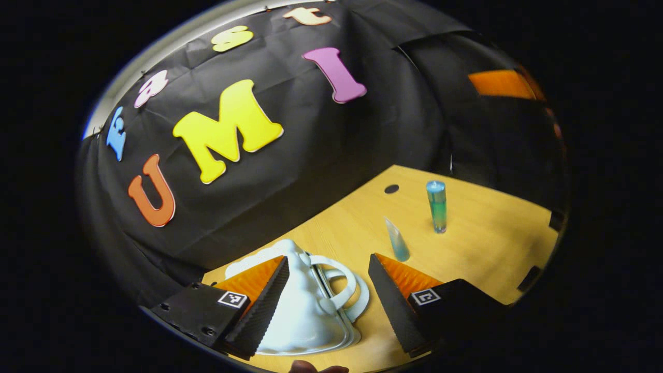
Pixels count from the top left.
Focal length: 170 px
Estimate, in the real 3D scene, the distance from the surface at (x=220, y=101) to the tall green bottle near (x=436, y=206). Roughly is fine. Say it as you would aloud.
seven hundred thirteen millimetres
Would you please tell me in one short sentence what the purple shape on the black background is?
It is a purple letter I.
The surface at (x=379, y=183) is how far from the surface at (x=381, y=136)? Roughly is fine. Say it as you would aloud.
two hundred twenty millimetres
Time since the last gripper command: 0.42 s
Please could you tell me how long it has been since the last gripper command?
0.42 seconds
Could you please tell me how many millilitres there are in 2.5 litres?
There are 2,500 millilitres in 2.5 litres.
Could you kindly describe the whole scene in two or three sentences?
A round wide-angle view shows a light wooden table in front of black cloth, with colourful letters spelling "Fast UMI" on the cloth. On the table are a pale, bumpy object with curved handles, a blue-green cylinder and a small blue-tinted cone. Two black and orange gripper jaws reach in from the bottom.
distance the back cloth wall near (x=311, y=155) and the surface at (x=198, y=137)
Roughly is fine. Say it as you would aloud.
four hundred thirty-four millimetres
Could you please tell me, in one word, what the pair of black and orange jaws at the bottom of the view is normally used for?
Gripping
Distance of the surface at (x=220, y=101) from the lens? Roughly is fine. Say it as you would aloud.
four hundred seven millimetres
